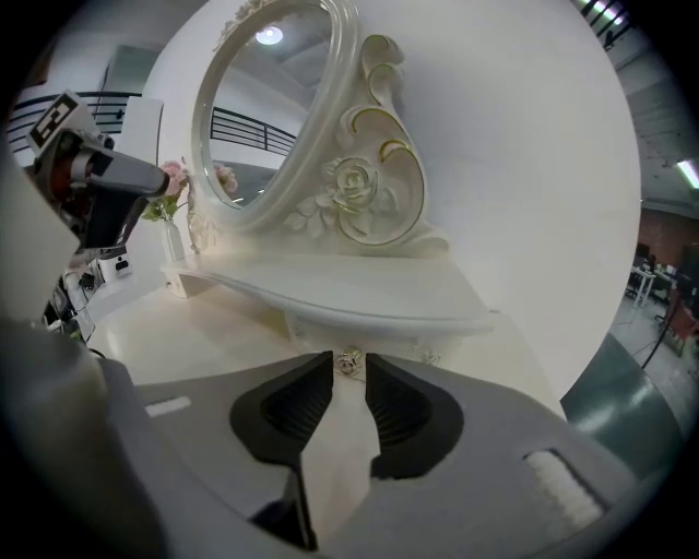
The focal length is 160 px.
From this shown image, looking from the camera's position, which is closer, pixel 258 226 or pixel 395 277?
pixel 395 277

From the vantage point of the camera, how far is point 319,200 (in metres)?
0.223

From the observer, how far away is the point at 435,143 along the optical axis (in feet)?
0.579

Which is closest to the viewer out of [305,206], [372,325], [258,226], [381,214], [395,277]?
[372,325]

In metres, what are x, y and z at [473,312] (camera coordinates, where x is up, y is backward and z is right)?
(-0.024, -0.090, 0.079)

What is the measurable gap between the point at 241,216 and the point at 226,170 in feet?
0.947

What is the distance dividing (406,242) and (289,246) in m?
0.191

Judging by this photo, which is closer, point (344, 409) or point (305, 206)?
point (344, 409)

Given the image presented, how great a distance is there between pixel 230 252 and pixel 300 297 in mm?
354

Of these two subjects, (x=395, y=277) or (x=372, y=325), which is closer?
(x=372, y=325)

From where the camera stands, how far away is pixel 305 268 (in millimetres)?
200

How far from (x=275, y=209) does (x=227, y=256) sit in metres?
0.204

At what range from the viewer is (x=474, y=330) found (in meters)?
0.097

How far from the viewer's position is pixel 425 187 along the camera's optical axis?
165 mm

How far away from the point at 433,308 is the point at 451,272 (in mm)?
69

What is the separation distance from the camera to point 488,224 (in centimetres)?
17.2

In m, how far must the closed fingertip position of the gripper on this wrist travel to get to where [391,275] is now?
0.085

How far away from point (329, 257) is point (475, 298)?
0.192 metres

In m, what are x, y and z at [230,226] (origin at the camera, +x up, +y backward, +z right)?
(0.107, -0.307, -0.261)

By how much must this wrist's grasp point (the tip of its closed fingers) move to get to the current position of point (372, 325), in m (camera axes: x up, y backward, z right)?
(0.018, -0.002, 0.022)

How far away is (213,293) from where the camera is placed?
345mm

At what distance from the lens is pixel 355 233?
0.216 meters

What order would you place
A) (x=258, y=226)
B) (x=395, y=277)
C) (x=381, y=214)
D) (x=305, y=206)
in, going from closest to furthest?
(x=395, y=277), (x=381, y=214), (x=305, y=206), (x=258, y=226)

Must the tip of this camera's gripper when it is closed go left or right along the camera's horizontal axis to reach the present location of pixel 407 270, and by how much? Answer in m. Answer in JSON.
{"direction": "right", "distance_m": 0.063}

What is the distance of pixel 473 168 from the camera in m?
0.170

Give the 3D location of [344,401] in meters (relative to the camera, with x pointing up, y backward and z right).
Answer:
(-0.113, -0.127, -0.005)

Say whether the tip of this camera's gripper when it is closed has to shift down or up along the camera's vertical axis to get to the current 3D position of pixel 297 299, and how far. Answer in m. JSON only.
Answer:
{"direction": "up", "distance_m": 0.034}
